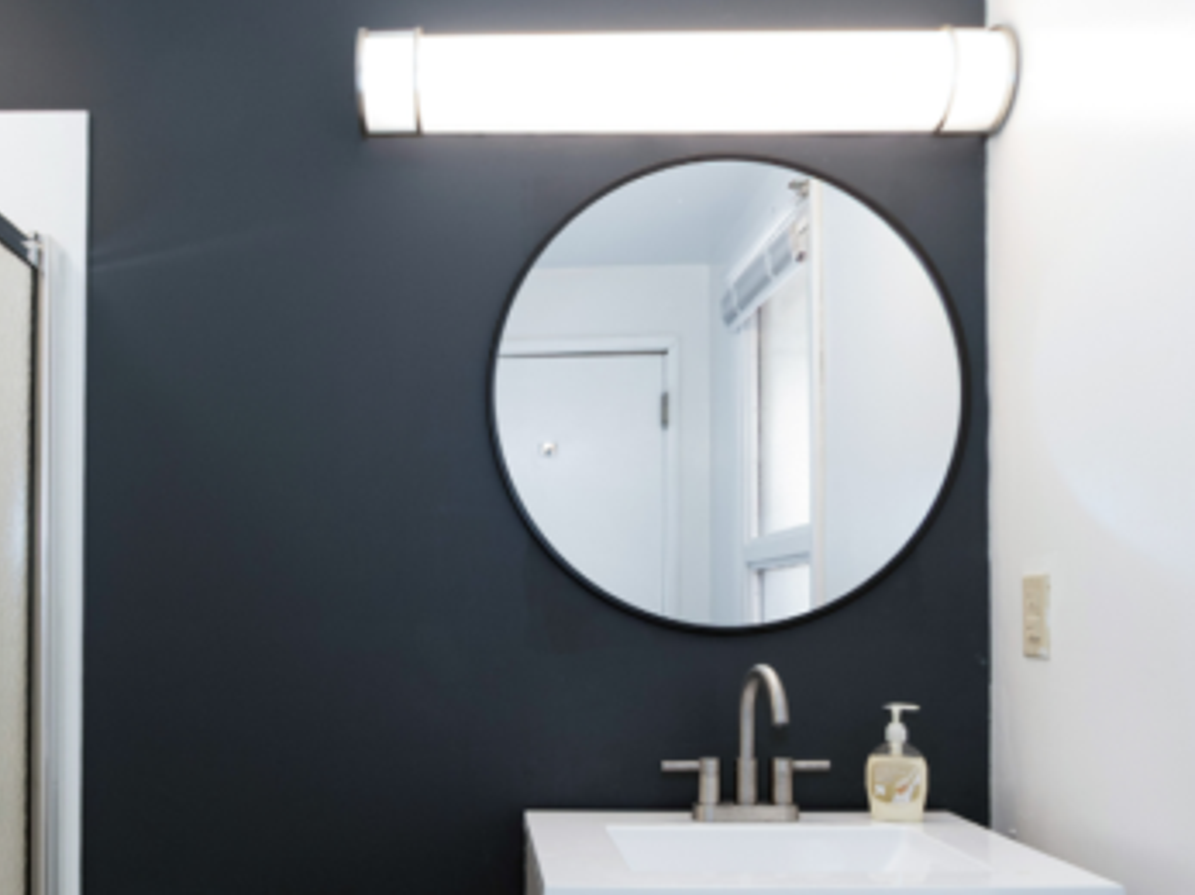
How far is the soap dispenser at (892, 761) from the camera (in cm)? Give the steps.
Edge pixels: (896, 702), (896, 822)
Physical size ≈ 14.6 cm
Size in the image = 822 - 702 = 120 px
Focal length ≈ 1360 px
Distance from the camera = focal length × physical size / size in the image = 1360 × 14.6 / 120 = 165.5 cm
